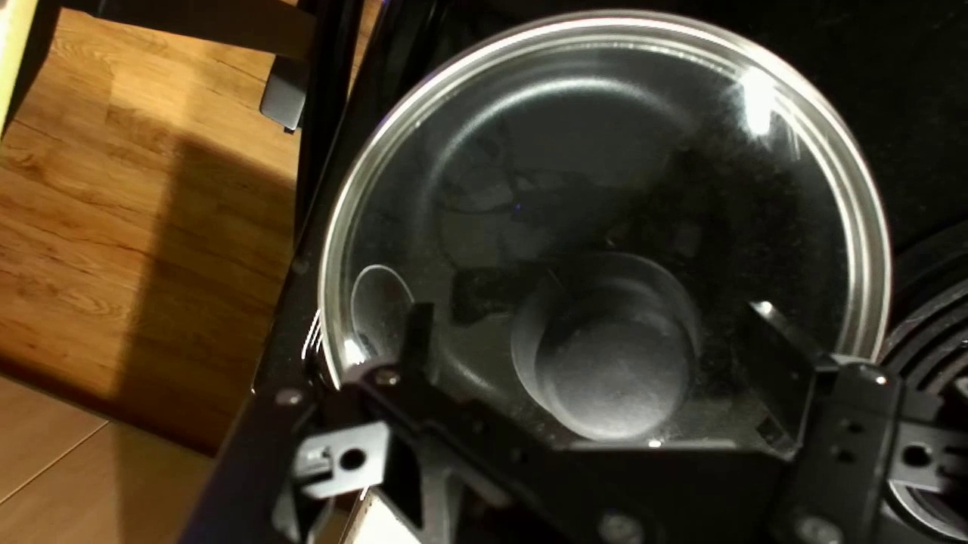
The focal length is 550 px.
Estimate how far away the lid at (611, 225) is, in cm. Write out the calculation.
Real size: about 18.5 cm
Edges: (329, 227), (883, 225)
Size in pixels = sqrt((883 - 329)^2 + (227 - 225)^2) = 554 px
Distance from the camera = focal length * real size / size in pixels = 550 * 18.5 / 554 = 18.4 cm
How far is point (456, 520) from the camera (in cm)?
10.1
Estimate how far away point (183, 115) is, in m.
1.163
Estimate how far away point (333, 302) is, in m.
0.204
